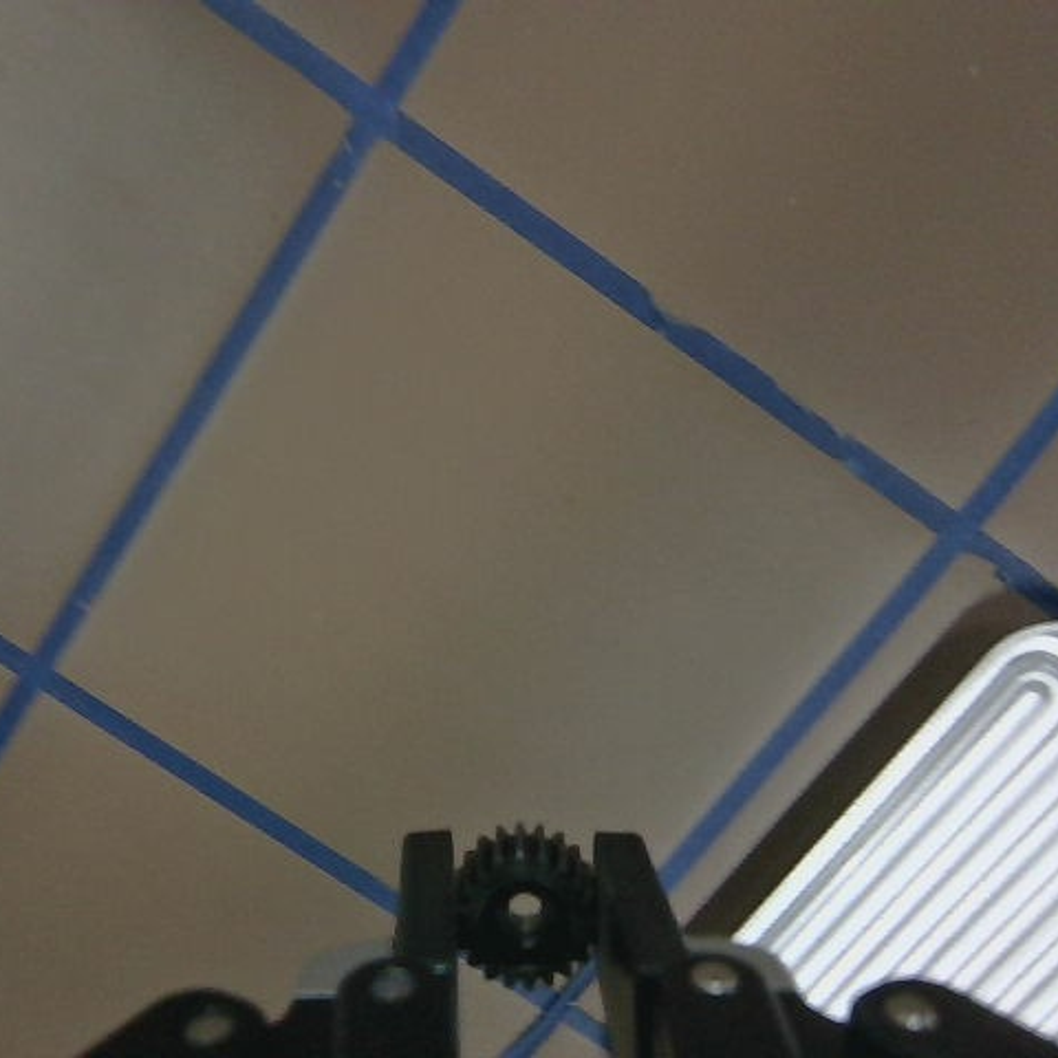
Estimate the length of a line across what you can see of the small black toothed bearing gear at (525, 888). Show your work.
Real size ≈ 2.2 cm
Opposite edges: (525, 829), (525, 984)
Apparent size = 984 - 829 = 155 px
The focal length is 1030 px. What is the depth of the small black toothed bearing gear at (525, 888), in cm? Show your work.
Depth = focal length * real size / apparent size = 1030 * 2.2 / 155 = 14.6 cm
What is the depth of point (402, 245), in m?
0.34
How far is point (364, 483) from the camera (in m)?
0.36
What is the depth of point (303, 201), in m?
0.34
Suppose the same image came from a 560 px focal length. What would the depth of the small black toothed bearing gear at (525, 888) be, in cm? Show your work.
Depth = focal length * real size / apparent size = 560 * 2.2 / 155 = 7.9 cm
